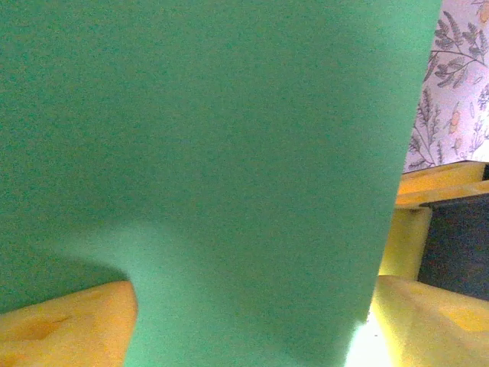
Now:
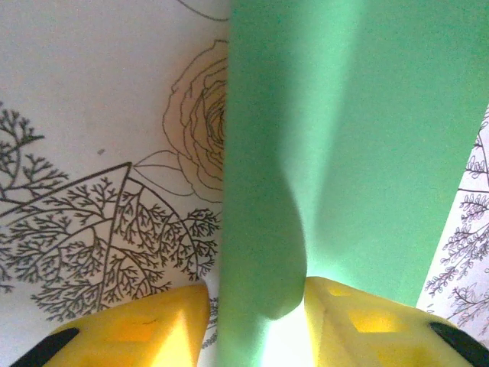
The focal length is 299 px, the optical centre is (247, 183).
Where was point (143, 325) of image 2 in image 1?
moved
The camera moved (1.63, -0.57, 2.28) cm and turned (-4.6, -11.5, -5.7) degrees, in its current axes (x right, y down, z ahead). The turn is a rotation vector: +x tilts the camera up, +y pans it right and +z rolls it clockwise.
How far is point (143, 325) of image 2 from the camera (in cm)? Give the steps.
Match in image 1: it moved, so can't triangulate
Depth: about 7.2 cm
